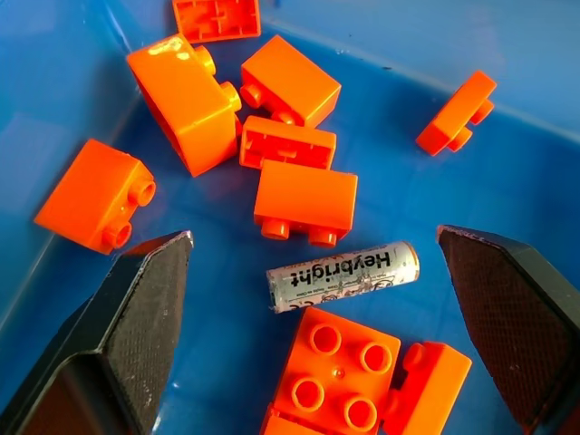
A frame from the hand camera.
Is the spot at (176,177) less than 31 centimetres from the camera? Yes or no?
=> yes
The spot at (256,364) is how far from the spot at (297,251), in cm? No need to be exact. Just the number.
=> 4
Give a pixel on the battery, and its distance along the optical axis in cm.
=> (343,275), 11 centimetres
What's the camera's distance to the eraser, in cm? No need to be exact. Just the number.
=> can't see any eraser
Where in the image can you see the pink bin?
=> no pink bin in view
